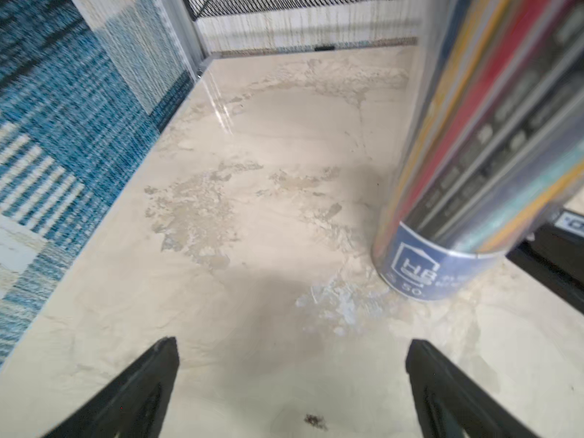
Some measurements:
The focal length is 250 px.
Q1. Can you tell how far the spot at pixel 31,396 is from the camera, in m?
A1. 0.181

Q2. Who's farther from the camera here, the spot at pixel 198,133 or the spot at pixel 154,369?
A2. spot at pixel 198,133

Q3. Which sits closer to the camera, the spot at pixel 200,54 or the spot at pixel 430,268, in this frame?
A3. spot at pixel 430,268

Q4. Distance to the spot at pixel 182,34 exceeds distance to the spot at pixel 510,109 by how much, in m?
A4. 0.359

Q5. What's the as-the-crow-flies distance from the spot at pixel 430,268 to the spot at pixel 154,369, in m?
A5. 0.128

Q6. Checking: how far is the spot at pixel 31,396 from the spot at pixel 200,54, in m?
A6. 0.484

